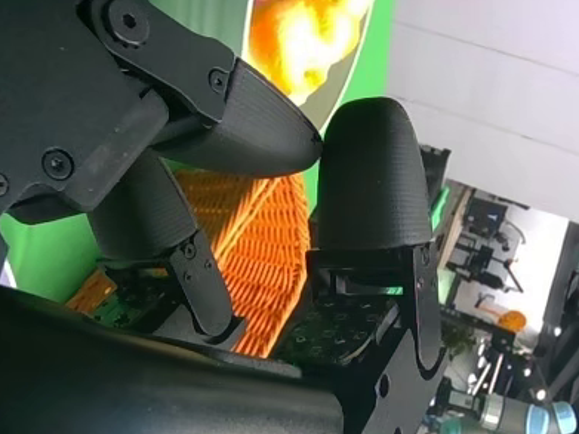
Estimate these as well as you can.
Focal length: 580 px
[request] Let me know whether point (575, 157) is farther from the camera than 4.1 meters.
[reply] No
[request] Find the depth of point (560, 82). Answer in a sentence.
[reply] From where the picture was taken, point (560, 82) is about 2.28 meters away.
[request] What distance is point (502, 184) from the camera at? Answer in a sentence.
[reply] In camera coordinates, point (502, 184) has a depth of 2.81 meters.
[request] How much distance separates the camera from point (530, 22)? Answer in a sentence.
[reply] The estimated depth of point (530, 22) from the camera is 2.17 meters.
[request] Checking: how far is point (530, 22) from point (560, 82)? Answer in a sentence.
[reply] The real-world distance between point (530, 22) and point (560, 82) is approximately 0.28 meters.
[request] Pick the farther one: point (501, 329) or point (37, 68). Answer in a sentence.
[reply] Of point (501, 329) and point (37, 68), the one farther from the camera is point (501, 329).
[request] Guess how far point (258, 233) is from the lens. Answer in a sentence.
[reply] The range from the camera to point (258, 233) is 0.52 meters.
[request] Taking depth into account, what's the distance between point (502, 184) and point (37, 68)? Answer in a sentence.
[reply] The segment joining point (502, 184) and point (37, 68) has a length of 2.95 meters.
